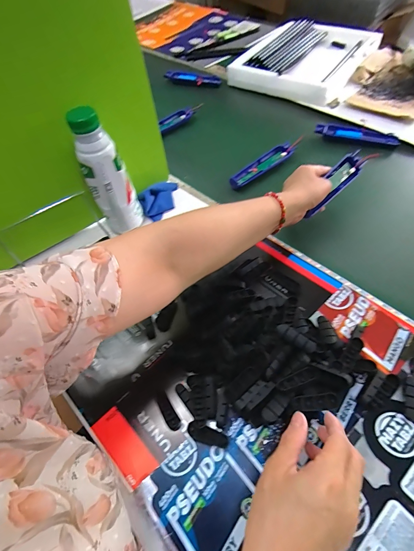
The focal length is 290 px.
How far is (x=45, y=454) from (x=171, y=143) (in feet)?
2.266

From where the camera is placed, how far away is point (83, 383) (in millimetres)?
378

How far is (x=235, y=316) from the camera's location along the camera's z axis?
0.401m

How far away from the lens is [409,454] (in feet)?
1.013

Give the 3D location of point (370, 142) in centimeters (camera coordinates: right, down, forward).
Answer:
(35.4, -28.7, 63.1)

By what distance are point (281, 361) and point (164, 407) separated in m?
0.151

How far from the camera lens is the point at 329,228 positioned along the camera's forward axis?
1.760ft

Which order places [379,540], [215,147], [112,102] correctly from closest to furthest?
[379,540]
[112,102]
[215,147]

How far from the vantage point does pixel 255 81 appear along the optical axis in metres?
0.766

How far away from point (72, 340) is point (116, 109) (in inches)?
17.23

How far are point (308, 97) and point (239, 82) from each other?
0.626 feet

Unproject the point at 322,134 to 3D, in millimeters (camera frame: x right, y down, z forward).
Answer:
(260, -320, 660)

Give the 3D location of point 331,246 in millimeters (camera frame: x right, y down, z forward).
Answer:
(227, -53, 530)

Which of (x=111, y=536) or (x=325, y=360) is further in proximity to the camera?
(x=325, y=360)

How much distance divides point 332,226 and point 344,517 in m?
0.439

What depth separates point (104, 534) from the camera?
218 millimetres

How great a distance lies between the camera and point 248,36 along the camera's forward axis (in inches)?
40.16

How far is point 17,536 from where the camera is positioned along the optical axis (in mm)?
174

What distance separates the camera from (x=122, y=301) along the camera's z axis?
0.258 m

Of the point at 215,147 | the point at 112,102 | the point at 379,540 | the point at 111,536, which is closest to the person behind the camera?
the point at 111,536

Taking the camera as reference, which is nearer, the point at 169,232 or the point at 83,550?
the point at 83,550

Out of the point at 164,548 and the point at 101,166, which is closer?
the point at 164,548

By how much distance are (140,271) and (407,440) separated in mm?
335
